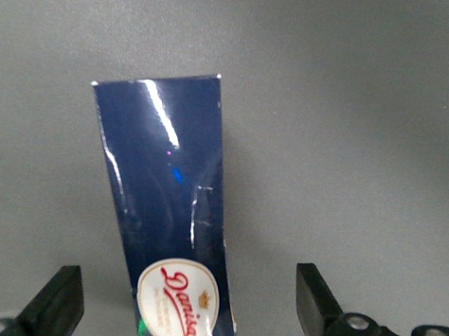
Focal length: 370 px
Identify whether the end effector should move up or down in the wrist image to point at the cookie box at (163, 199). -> Up.
